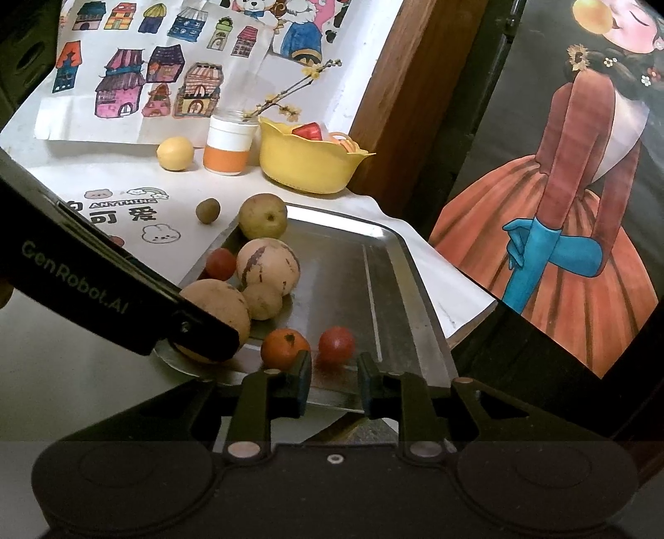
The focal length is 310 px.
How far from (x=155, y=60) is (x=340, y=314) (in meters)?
0.449

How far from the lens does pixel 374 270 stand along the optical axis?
1.078 feet

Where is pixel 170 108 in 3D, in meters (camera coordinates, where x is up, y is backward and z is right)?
(0.279, -0.380, -0.259)

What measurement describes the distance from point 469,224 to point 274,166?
478mm

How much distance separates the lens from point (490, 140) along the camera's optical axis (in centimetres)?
60.3

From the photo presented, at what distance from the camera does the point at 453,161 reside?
0.676 metres

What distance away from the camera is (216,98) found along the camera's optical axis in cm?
42.8

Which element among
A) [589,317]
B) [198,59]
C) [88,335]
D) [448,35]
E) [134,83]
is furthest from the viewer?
[589,317]

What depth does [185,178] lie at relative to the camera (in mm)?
408

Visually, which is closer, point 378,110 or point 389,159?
point 378,110

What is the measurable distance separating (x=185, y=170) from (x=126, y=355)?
0.383m

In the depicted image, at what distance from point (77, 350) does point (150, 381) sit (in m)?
0.053

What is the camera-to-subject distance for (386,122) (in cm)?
54.9

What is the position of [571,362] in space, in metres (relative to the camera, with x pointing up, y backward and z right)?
(-0.186, -0.572, 0.572)

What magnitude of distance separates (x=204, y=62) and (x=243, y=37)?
8.3 cm

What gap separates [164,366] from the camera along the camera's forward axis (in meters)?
0.154

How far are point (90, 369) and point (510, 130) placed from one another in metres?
0.804

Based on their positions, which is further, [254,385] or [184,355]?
[184,355]

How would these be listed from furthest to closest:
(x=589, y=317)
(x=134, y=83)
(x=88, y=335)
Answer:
(x=589, y=317), (x=134, y=83), (x=88, y=335)

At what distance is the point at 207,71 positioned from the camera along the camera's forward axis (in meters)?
0.385

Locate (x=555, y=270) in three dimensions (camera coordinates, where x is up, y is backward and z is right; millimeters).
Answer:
(34, -571, 495)

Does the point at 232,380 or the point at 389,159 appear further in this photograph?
the point at 389,159

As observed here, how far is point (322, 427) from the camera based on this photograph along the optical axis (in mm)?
161
